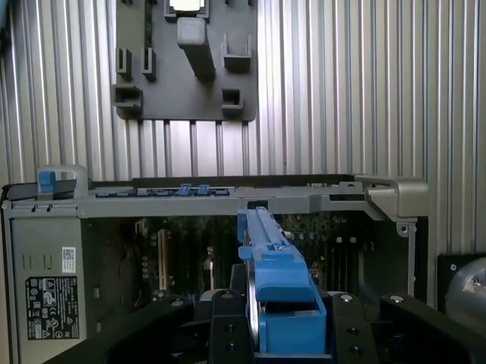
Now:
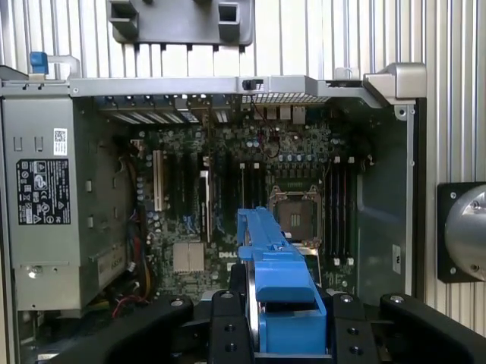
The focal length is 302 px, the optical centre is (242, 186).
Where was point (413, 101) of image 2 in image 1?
[415, 219]
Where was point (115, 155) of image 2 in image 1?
[121, 245]
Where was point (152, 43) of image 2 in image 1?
[155, 119]
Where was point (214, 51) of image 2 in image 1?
[217, 125]
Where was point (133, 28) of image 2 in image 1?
[137, 108]
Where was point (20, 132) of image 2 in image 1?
[29, 251]
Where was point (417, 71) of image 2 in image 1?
[419, 189]
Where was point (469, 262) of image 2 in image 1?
hidden
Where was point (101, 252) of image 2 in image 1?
hidden
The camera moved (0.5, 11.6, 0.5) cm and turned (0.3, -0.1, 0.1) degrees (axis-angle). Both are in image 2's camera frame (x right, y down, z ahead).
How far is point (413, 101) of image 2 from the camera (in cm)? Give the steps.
Match in image 1: (415, 219)
Lens distortion: small
Corrected for the turn = (415, 219) rotated by (-0.3, 0.1, -0.1) degrees = (416, 220)
Disparity in y = 220 - 101 = 119 px
Pixels from centre = 220 - 186 = 34 px
Depth = (focal length * move down - pixels from centre * move ahead) / disparity = (302 * 11.6 - 34 * 0.5) / 119 = (3503.2 - 17) / 119 = 3486.2 / 119 = 29.3 cm
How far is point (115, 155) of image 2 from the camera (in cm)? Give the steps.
Match in image 1: (121, 245)
Lens distortion: small
Corrected for the turn = (121, 245) rotated by (-0.3, 0.1, -0.1) degrees = (122, 247)
Disparity in y = 247 - 155 = 92 px
Pixels from centre = 247 - 186 = 61 px
Depth = (focal length * move down - pixels from centre * move ahead) / disparity = (302 * 11.6 - 61 * 0.5) / 92 = (3503.2 - 30.5) / 92 = 3472.7 / 92 = 37.7 cm
